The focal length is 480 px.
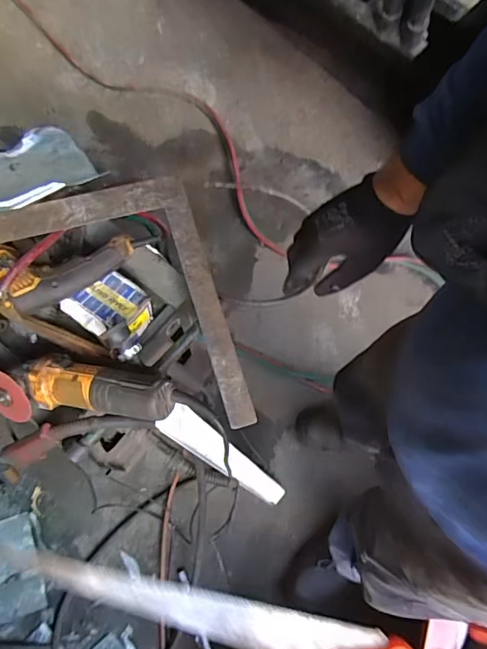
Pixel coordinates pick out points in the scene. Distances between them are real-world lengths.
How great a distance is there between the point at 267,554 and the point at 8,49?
1.89 meters

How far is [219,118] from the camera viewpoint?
1.70 m

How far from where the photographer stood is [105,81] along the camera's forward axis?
5.683ft

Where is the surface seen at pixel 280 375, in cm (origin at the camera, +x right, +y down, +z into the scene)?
(10.5, 14.9, 140.3)

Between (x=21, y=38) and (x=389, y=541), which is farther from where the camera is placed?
(x=21, y=38)

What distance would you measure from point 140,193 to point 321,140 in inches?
46.12

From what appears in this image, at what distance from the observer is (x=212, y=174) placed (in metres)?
1.68

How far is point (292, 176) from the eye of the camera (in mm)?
1676

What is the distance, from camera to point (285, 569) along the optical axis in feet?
4.05

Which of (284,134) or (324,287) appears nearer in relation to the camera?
(324,287)

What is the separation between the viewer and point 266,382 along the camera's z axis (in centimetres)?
138.7

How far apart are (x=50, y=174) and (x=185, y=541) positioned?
95.7cm

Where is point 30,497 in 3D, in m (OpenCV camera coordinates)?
(-0.587, 0.478, 1.292)

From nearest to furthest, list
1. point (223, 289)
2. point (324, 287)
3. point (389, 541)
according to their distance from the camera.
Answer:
point (324, 287)
point (389, 541)
point (223, 289)

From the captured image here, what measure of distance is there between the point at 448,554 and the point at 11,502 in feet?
3.79

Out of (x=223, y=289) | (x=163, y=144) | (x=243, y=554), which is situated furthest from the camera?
(x=163, y=144)

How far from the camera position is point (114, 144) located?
164.0cm

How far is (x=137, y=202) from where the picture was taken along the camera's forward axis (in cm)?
74.4

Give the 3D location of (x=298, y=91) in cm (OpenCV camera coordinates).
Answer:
(20.1, -85.6, 181.5)

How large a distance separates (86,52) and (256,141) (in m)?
0.71

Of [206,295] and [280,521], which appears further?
[280,521]

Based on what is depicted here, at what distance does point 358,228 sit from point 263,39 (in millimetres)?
1671

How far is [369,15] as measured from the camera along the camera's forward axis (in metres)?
1.30
